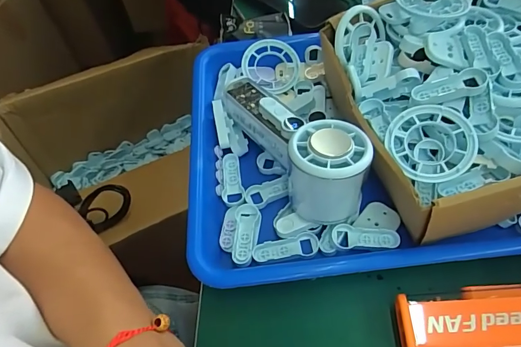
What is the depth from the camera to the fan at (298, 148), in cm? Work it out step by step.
Edge pixels: (223, 100), (370, 166)
True size across the view ~ 12.8 cm
Apparent size = sqrt((370 - 223)**2 + (166 - 100)**2) = 161 px
Focal length ~ 390 px
Distance from the camera = focal length * true size / apparent size = 390 * 12.8 / 161 = 31.0 cm
